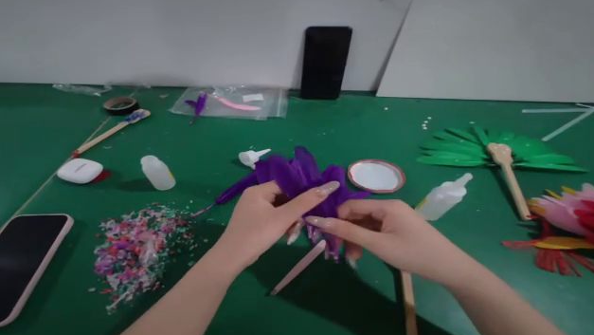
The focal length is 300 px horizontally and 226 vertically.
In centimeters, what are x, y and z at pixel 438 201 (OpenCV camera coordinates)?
(15.0, 4.8, 33.9)

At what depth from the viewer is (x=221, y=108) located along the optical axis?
0.54 meters

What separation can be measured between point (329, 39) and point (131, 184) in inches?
17.23

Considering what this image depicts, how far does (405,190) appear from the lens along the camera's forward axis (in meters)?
0.41

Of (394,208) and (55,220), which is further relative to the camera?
(55,220)

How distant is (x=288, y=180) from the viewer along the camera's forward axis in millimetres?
263

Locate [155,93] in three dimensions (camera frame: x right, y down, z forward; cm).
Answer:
(-29.8, -20.6, 59.7)

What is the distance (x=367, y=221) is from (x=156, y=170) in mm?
266

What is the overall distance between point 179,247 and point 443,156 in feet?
1.33

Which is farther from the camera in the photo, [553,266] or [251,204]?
[553,266]

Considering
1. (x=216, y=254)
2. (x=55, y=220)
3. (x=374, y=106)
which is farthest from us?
(x=374, y=106)

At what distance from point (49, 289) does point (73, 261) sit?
0.04 metres

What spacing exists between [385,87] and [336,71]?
0.372ft

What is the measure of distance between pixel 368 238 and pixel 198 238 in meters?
0.20

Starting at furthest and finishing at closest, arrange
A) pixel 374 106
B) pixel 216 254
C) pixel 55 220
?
pixel 374 106
pixel 55 220
pixel 216 254

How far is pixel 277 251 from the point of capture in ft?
1.07

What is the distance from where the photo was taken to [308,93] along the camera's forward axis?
1.907ft

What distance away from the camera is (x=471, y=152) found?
0.48 m

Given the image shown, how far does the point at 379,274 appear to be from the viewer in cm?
31.9

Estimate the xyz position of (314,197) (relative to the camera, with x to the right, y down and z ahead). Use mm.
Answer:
(13, 34, 255)

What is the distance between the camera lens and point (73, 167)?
1.284ft

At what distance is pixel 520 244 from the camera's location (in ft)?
1.19
